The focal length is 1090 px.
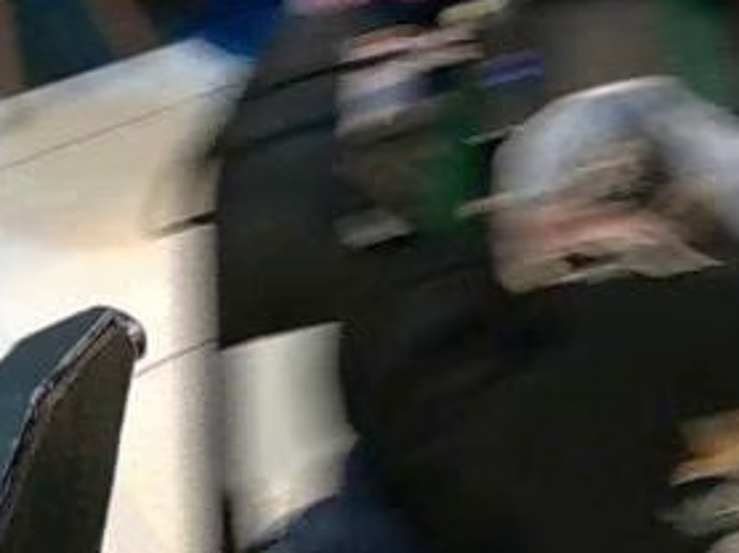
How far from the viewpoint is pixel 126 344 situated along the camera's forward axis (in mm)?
109

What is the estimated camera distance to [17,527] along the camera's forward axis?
80 mm

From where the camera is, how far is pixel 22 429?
8.4 centimetres

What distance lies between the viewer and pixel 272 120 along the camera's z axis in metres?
0.51
